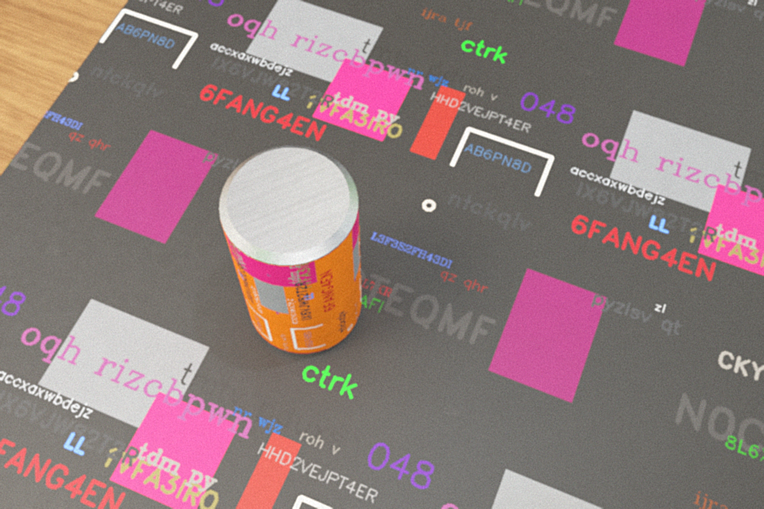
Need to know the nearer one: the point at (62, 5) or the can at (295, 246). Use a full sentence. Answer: When the point at (62, 5) and the can at (295, 246) are compared by distance to the camera, the closer is the can at (295, 246).
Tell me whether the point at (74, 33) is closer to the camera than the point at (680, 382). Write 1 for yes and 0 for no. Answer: 0
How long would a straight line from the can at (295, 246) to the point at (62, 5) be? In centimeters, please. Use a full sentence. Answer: Between the can at (295, 246) and the point at (62, 5), the distance is 164.6 cm.
